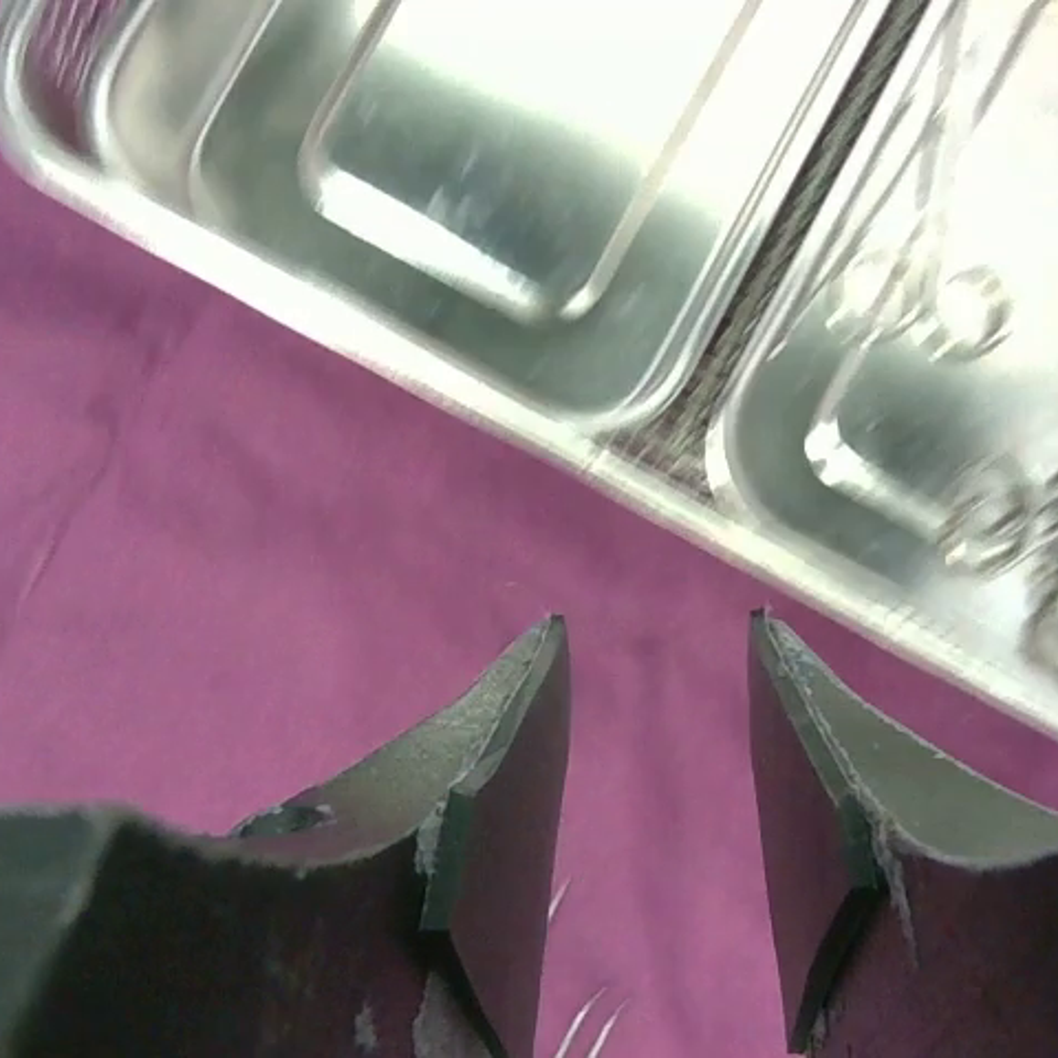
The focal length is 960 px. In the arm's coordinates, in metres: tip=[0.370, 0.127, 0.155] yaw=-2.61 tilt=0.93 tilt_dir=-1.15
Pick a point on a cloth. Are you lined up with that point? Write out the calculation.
Cloth: at (137, 560)
Spot straight below the gripper: (596, 602)
Gap right in the picture ≈ -0.130 m
Gap up in the picture ≈ 0.013 m
Picture right, in the arm's axes = (cos(yaw), sin(yaw)) = (cos(-2.61), sin(-2.61)) = (-0.862, -0.507)
Picture up, in the arm's axes = (-sin(yaw), cos(yaw)) = (0.507, -0.862)
Move = gap right × picture right + gap up × picture up = -0.130 × (-0.862, -0.507) + 0.013 × (0.507, -0.862) = (0.119, 0.055) m
Goal = tip + move = (0.370, 0.127) + (0.119, 0.055) = (0.489, 0.182) m
Length of the move = √(0.119² + 0.055²) = 0.131 m
Lined up (within 0.02 m)? 0.131 ≥ 0.02, so no
